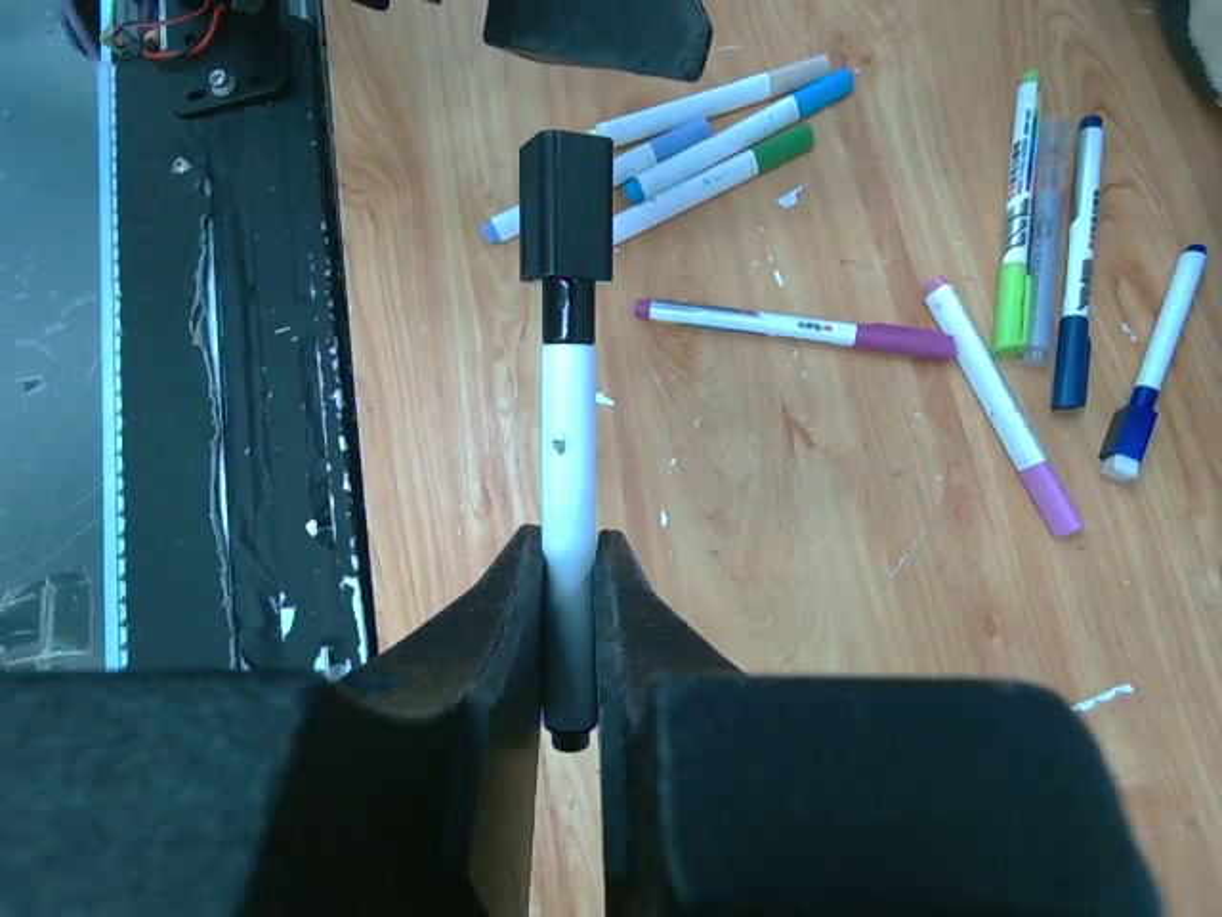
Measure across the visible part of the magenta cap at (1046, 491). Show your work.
True span ≈ 3.0 cm
Endpoints: (1033, 467), (1071, 534)
Span in pixels = sqrt((1071 - 1033)^2 + (534 - 467)^2) = 77 px
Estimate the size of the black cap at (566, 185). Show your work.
True span ≈ 2.2 cm
Endpoints: (566, 132), (566, 277)
Span in pixels = 277 - 132 = 145 px
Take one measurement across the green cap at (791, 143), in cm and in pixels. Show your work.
True span ≈ 3.0 cm
Endpoints: (756, 160), (813, 133)
Span in pixels = sqrt((813 - 756)^2 + (160 - 133)^2) = 63 px
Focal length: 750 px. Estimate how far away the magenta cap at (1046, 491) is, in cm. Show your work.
Distance = focal length * true span / span in pixels = 750 * 3.0 / 77 = 29.2 cm
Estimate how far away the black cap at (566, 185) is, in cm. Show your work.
Distance = focal length * true span / span in pixels = 750 * 2.2 / 145 = 11.4 cm
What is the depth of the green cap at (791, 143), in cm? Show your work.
Distance = focal length * true span / span in pixels = 750 * 3.0 / 63 = 35.7 cm
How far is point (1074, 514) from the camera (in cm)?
29.6
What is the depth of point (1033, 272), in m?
0.323
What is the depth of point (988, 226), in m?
0.340
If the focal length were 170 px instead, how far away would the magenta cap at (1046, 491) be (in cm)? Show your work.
Distance = focal length * true span / span in pixels = 170 * 3.0 / 77 = 6.6 cm
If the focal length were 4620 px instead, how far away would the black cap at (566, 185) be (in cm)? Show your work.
Distance = focal length * true span / span in pixels = 4620 * 2.2 / 145 = 70.1 cm
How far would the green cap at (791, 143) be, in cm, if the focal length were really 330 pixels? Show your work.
Distance = focal length * true span / span in pixels = 330 * 3.0 / 63 = 15.7 cm
